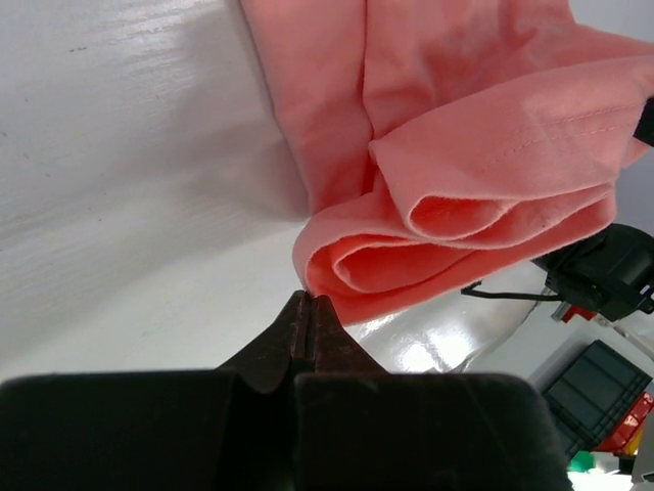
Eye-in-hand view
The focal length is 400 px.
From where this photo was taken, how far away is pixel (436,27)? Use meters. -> Somewhere near 0.190 m.
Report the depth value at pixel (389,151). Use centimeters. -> That's 15.4 cm.
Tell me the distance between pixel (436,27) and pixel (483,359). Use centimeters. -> ~93.8 cm
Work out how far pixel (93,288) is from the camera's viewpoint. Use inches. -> 6.8 in, roughly.
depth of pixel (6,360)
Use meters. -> Depth: 0.167 m.
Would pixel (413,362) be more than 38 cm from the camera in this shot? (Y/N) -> Y.
